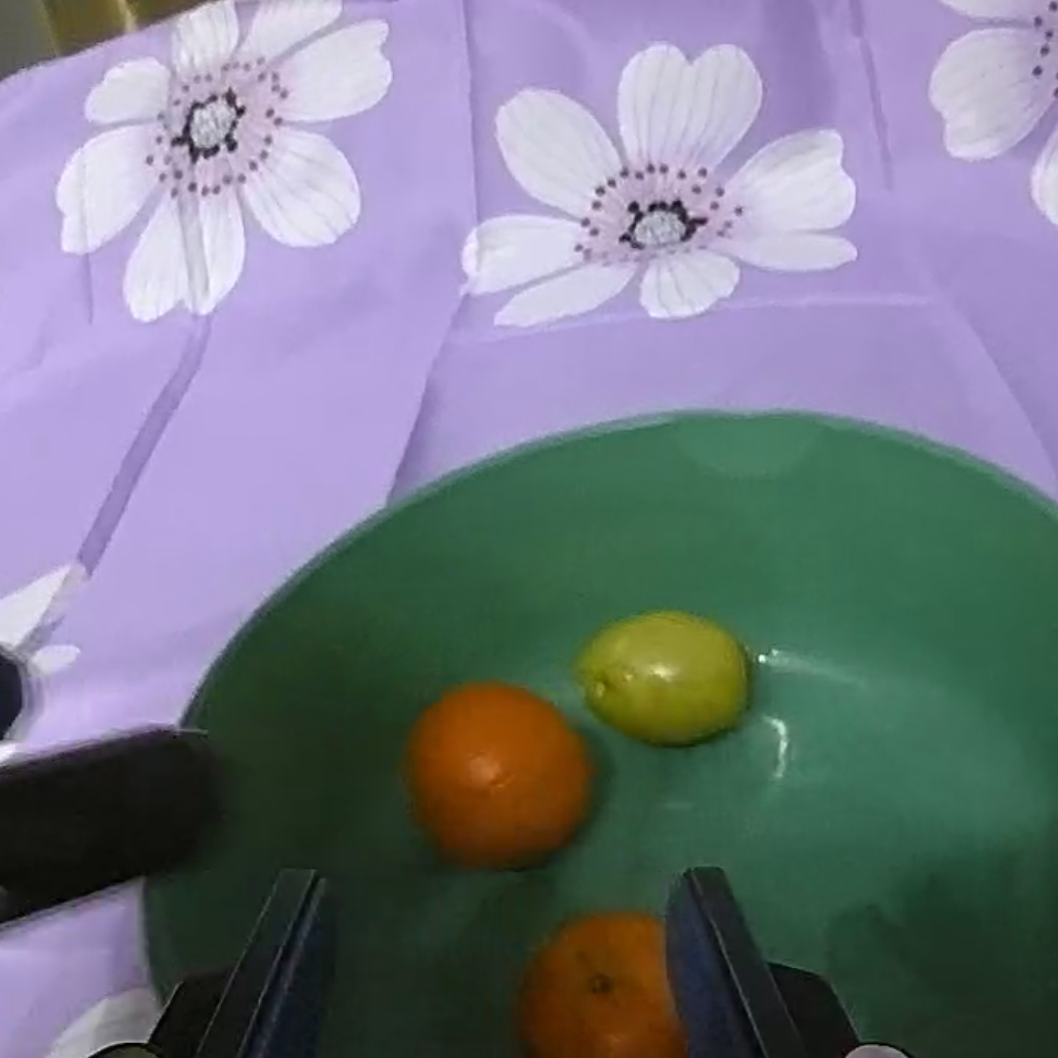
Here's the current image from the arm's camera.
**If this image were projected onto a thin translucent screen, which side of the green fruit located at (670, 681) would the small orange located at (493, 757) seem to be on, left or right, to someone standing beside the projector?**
Left

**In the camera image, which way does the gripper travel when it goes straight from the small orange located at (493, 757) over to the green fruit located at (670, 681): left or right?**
Right

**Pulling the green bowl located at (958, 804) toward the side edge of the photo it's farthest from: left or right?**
Left

